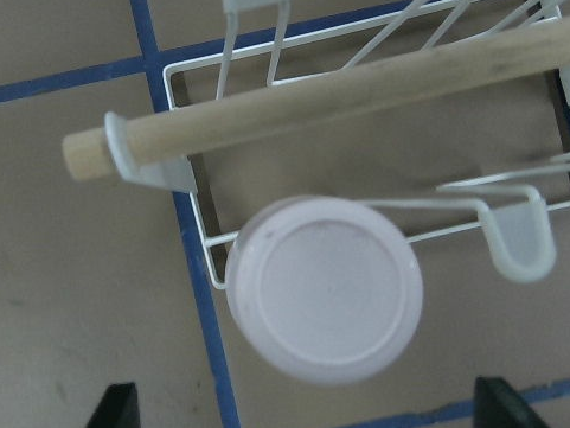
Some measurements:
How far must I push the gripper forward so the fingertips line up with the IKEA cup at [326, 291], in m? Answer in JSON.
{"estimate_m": 0.010}
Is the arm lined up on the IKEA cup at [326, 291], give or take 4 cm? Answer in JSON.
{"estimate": true}
